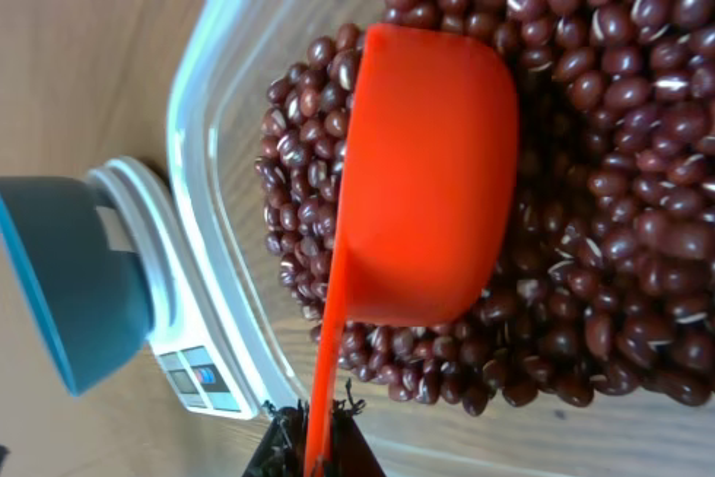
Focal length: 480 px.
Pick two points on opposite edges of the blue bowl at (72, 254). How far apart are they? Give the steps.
Physical size ≈ 13.8 cm
Opposite edges: (39, 176), (119, 367)
Size in the image = √((119 - 39)² + (367 - 176)²) = 207 px
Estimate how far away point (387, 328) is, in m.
0.126
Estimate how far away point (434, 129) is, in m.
0.088
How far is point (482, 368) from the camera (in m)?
0.108
